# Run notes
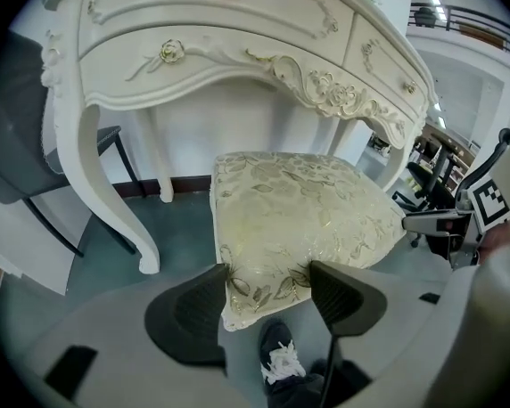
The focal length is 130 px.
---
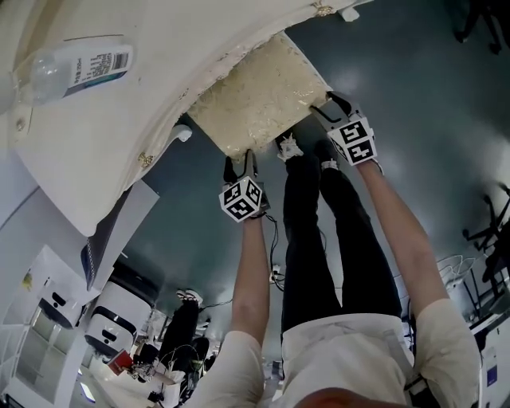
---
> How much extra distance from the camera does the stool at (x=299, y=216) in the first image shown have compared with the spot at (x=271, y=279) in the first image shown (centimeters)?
2 cm
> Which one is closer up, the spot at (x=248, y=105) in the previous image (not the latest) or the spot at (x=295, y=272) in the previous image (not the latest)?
the spot at (x=295, y=272) in the previous image (not the latest)
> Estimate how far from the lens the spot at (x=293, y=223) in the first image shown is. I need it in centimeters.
11 cm
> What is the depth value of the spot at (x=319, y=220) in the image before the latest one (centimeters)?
12 cm
